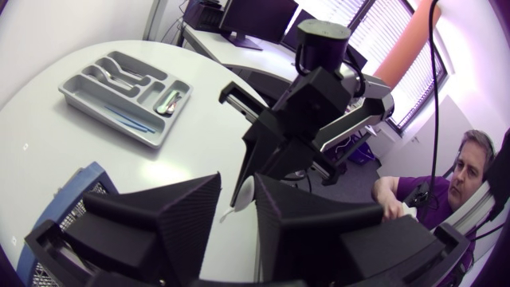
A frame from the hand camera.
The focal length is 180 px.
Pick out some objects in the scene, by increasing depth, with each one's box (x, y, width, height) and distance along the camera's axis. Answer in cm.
1. gray cutlery tray: [58, 51, 135, 97]; 42.9 cm
2. black computer monitor: [220, 0, 78, 50]; 121.1 cm
3. white desk: [182, 25, 116, 59]; 142.5 cm
4. black computer monitor: [281, 10, 86, 59]; 152.2 cm
5. window blind: [295, 0, 69, 26]; 180.1 cm
6. blue bin: [345, 135, 30, 30]; 226.8 cm

